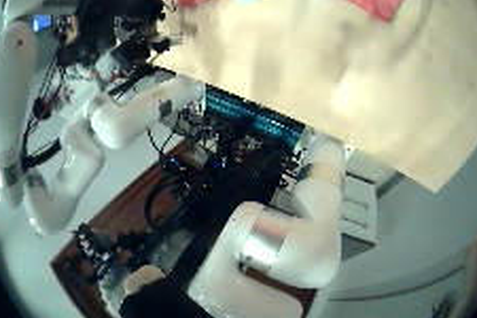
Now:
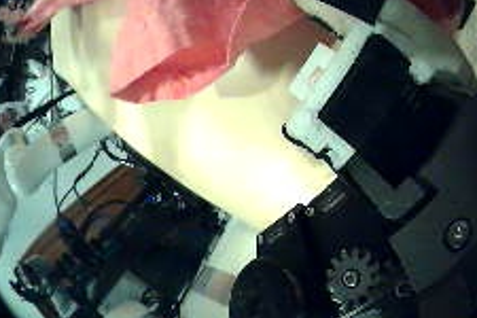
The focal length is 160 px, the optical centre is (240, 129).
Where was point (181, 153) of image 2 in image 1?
[286, 83]
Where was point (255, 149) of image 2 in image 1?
[337, 67]
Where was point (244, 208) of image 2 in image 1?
[327, 118]
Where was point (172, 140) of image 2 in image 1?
[281, 74]
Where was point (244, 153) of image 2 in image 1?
[331, 71]
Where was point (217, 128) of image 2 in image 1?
[316, 58]
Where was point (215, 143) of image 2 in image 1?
[314, 68]
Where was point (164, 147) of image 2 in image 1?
[272, 82]
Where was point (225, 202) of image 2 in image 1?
[314, 116]
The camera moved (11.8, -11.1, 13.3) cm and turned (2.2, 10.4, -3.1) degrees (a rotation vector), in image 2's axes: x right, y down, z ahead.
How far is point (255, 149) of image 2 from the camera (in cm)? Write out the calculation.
Match in image 1: (337, 67)
Lens distortion: too large to triangulate
Depth ≈ 14.9 cm
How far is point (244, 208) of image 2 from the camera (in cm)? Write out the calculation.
Match in image 1: (327, 118)
Lens distortion: too large to triangulate
Depth ≈ 20.4 cm
